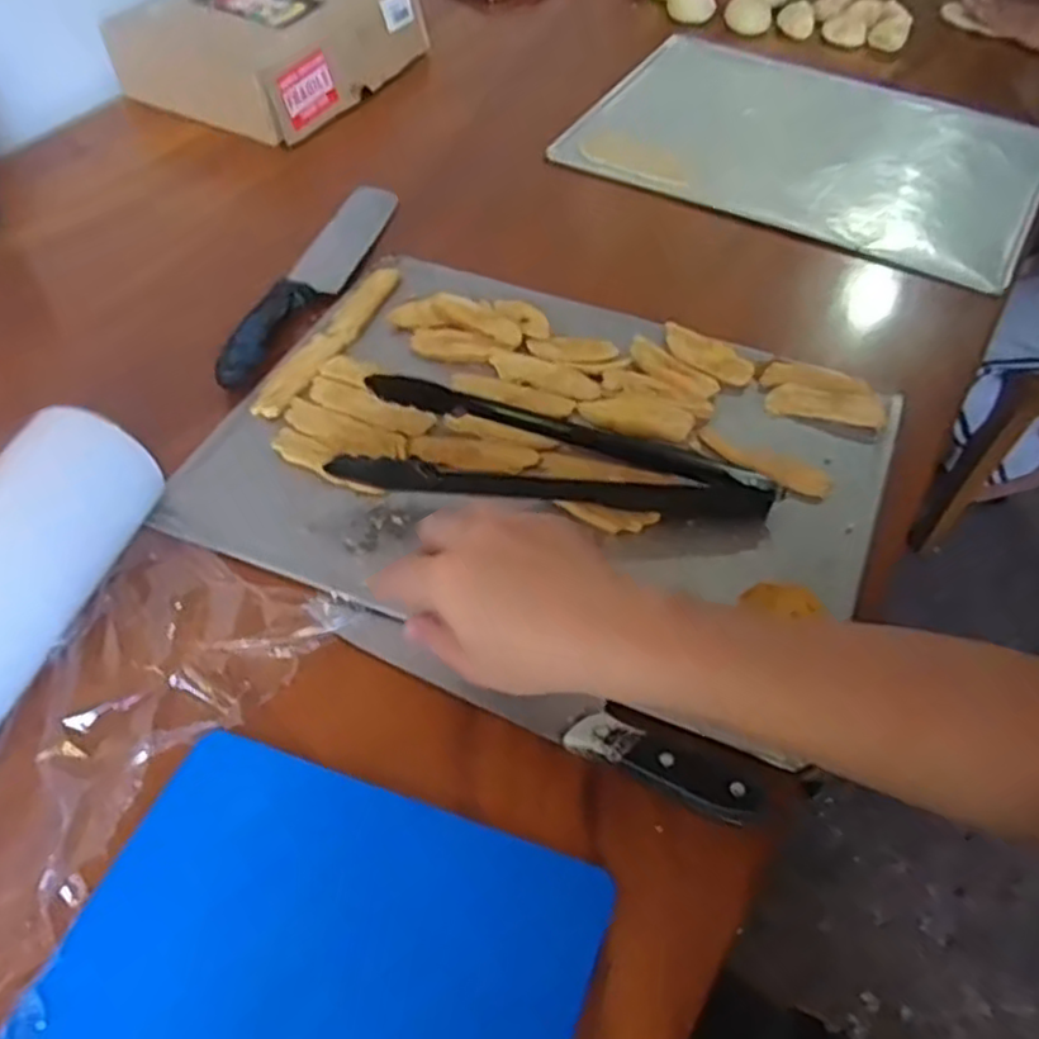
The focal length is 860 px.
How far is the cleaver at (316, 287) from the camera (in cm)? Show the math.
Edges: (391, 192), (221, 388)
Real size ≈ 21.7 cm
Size in the image = √((391 − 221)² + (388 − 192)²) = 259 px
Depth = focal length × real size ÷ size in the image = 860 × 21.7 ÷ 259 = 72.1 cm
